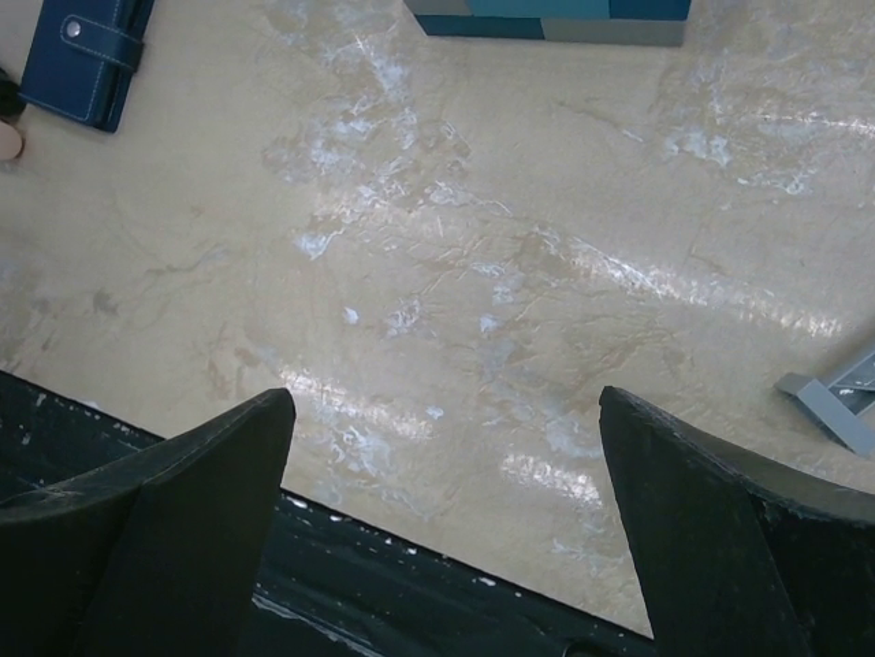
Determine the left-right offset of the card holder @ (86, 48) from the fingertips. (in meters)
left: 0.220
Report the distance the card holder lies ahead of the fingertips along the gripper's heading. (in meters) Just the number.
0.261
